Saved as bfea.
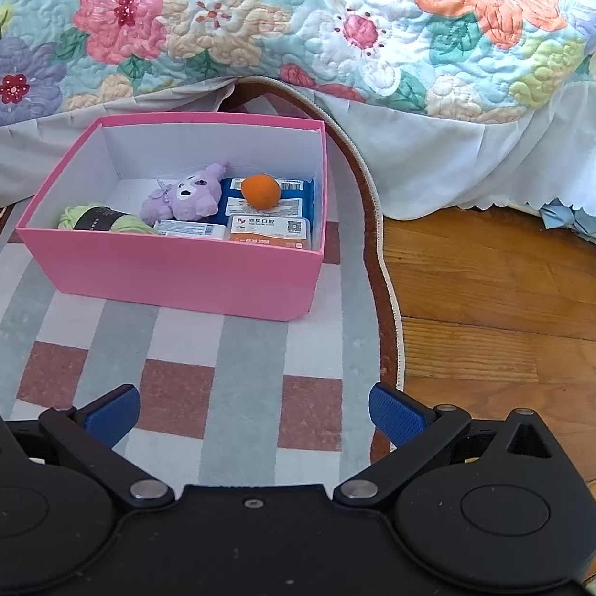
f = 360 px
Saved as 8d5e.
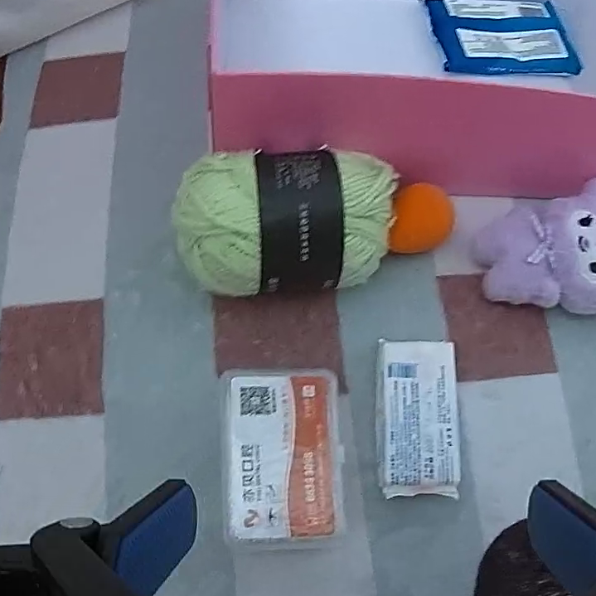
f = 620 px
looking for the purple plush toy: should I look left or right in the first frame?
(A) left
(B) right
(A) left
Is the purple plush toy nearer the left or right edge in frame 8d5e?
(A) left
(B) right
(B) right
